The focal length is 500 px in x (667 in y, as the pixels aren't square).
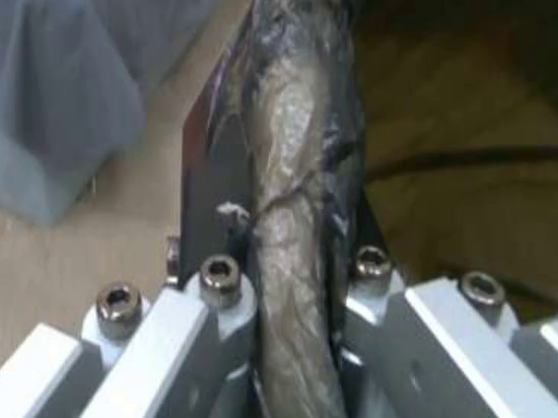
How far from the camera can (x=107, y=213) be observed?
65.4 centimetres

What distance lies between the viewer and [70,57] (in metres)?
0.46

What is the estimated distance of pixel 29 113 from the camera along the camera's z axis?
0.47 meters

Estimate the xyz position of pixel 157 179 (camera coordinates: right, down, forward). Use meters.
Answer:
(-0.174, -0.031, 0.706)

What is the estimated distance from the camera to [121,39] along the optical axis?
1.757ft

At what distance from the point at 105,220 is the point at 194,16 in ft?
0.90

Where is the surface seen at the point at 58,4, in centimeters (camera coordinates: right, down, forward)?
(-20.6, -14.3, 43.5)

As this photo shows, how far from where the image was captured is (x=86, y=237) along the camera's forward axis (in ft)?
2.04

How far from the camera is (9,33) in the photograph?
43.7 cm

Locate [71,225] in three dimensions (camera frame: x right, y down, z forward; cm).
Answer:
(-27.3, 1.8, 63.2)

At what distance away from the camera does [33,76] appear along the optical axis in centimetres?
45.7

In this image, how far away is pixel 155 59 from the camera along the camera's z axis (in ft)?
2.13

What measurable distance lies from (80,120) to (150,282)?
0.587 feet

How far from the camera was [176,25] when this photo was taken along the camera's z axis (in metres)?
0.69
